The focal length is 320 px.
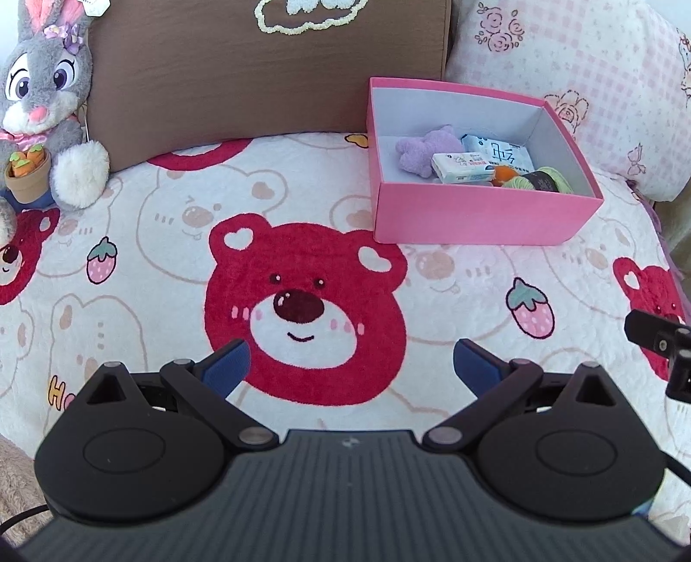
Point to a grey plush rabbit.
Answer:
(43, 113)

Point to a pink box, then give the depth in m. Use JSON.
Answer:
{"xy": [471, 216], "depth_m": 0.334}

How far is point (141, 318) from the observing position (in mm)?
327

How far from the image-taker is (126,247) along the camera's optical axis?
37.8 cm

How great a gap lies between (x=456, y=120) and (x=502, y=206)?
7.99 inches

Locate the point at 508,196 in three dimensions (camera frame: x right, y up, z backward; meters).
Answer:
(0.167, 0.073, -0.301)

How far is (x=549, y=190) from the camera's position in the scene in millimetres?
341

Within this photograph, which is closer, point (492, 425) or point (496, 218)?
point (492, 425)

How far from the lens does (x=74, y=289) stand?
13.32 inches

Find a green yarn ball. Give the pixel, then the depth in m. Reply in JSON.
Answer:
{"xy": [540, 180], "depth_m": 0.346}

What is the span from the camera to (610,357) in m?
0.30

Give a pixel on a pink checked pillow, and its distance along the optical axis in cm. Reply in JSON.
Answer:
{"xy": [583, 65], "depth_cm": 32.4}

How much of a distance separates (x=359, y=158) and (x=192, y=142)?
0.891ft

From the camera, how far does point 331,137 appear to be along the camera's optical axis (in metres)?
0.47

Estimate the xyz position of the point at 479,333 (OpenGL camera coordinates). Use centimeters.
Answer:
(14.4, -7.4, -33.1)

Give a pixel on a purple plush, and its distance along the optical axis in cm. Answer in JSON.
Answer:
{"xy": [421, 149], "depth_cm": 41.4}

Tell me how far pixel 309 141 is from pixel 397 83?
161 millimetres

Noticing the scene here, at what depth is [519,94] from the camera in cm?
39.4

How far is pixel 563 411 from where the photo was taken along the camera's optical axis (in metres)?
0.06

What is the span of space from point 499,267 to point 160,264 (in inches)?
17.01

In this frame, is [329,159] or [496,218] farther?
[329,159]

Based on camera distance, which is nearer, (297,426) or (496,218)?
(297,426)

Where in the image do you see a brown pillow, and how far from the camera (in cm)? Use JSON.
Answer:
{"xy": [259, 74], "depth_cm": 37.9}
